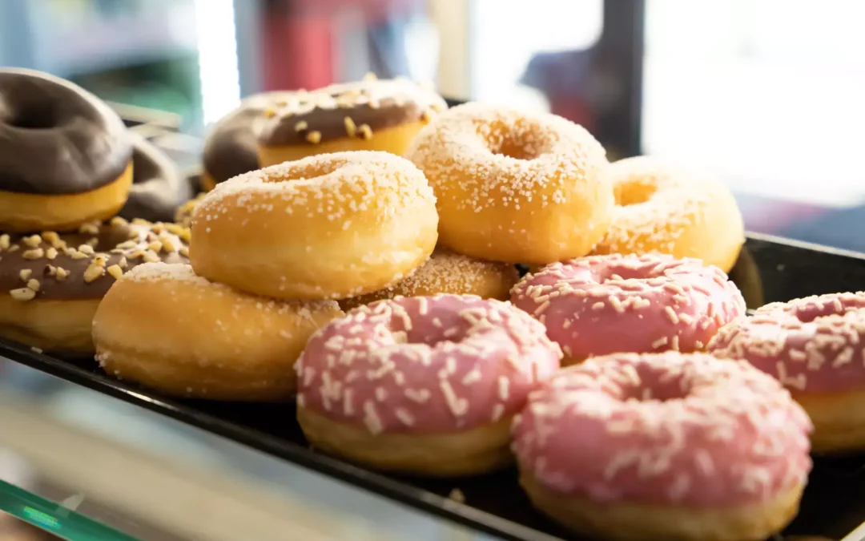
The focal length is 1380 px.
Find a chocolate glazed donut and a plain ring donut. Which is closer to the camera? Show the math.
Chocolate glazed donut: pixel (235, 140), depth ≈ 62.3 cm
Plain ring donut: pixel (202, 336), depth ≈ 47.1 cm
Compare the depths: 47.1 < 62.3
Answer: plain ring donut
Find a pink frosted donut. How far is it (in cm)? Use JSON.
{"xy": [423, 382], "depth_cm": 41.9}
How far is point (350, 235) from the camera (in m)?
0.462
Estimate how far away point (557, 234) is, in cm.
50.0
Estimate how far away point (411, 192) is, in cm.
48.1
